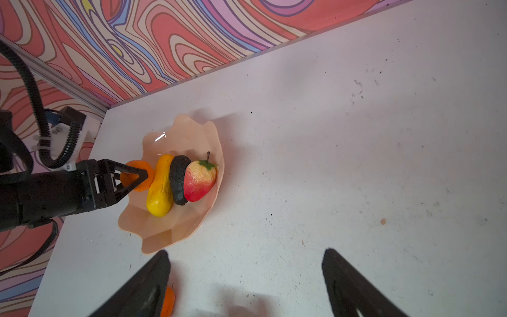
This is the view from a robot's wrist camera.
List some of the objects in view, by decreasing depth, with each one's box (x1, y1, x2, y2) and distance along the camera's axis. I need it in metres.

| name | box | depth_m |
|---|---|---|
| orange bowl | [118, 114, 224, 254] | 0.405 |
| black avocado | [169, 155, 191, 206] | 0.355 |
| yellow squash | [147, 154, 174, 217] | 0.345 |

